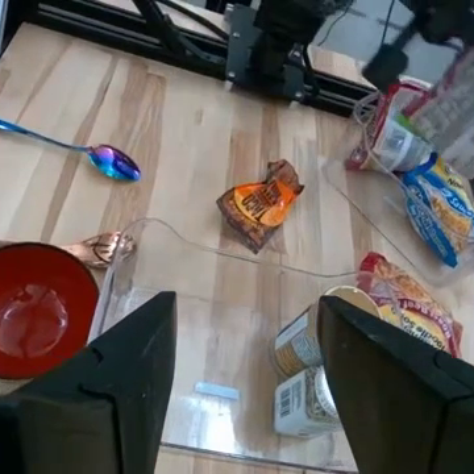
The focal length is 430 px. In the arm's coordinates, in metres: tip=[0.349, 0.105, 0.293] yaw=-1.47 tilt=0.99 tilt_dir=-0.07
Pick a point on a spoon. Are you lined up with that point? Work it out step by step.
Spoon: at (111, 159)
Going straight down, the gripper lands at: (127, 466)
Gap right in the image ≈ -0.058 m
Gap up in the image ≈ 0.310 m
Image right, in the arm's axes = (cos(yaw), sin(yaw)) = (cos(-1.47), sin(-1.47)) = (0.101, -0.995)
Image up, in the arm's axes = (-sin(yaw), cos(yaw)) = (0.995, 0.101)
Move = gap right · image right + gap up · image up = -0.058 · (0.101, -0.995) + 0.310 · (0.995, 0.101) = (0.303, 0.089) m
Target = tip + move = (0.349, 0.105) + (0.303, 0.089) = (0.652, 0.194) m
Length of the move = √(0.303² + 0.089²) = 0.316 m
Lined up (within 0.02 m)? 0.316 ≥ 0.02, so no
